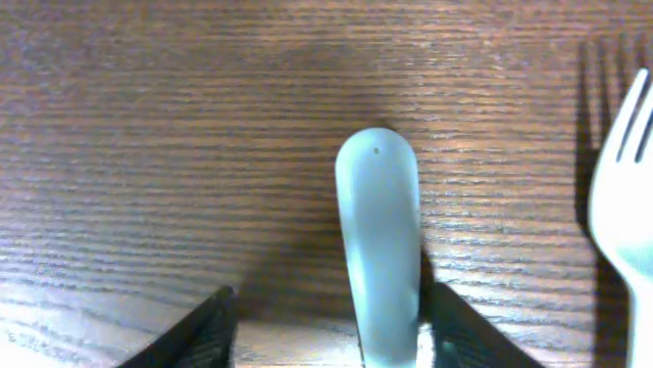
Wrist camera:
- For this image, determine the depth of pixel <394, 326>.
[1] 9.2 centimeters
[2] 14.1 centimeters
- 1
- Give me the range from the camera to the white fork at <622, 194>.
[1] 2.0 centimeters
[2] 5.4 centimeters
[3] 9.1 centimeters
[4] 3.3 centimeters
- 3
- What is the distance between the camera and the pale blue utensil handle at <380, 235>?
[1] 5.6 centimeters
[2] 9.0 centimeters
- 2
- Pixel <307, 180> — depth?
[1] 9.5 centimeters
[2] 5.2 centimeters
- 1
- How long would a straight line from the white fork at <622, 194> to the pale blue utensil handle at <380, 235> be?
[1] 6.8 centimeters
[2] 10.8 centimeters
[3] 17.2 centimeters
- 1
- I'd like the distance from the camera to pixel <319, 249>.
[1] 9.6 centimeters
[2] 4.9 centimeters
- 1
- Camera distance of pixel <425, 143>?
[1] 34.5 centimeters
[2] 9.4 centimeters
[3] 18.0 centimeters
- 2
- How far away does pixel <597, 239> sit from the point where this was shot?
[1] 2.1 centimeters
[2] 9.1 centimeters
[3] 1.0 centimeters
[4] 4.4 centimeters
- 2
